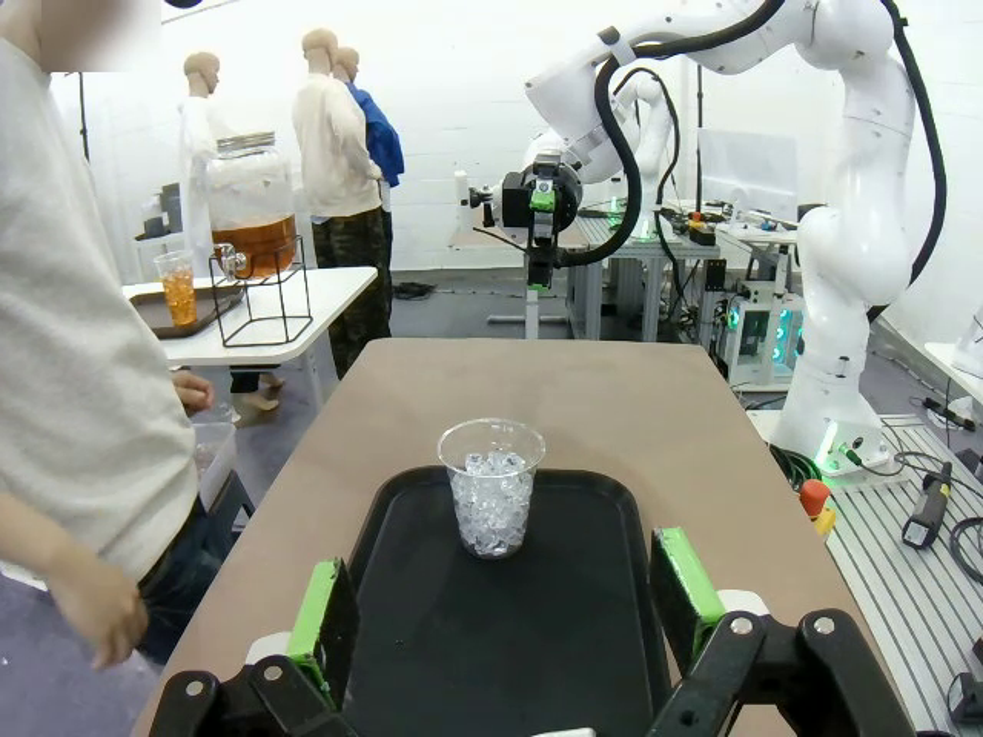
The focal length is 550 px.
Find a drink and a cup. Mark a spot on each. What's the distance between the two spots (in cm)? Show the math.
Drink: at (268, 246), depth ≈ 87.3 cm
Cup: at (493, 456), depth ≈ 49.7 cm
Difference across the image ≈ 50.5 cm
Depth difference = 87.3 - 49.7 = 37.6 cm
Total distance = √(difference across the image² + depth difference²) = √(50.5² + 37.6²) = 63.0 cm
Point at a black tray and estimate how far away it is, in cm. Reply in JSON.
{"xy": [530, 644], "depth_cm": 41.1}
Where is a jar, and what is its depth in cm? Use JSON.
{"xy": [251, 192], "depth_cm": 82.9}
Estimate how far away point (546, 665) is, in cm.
39.2
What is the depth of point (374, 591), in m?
0.46
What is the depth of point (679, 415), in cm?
73.5
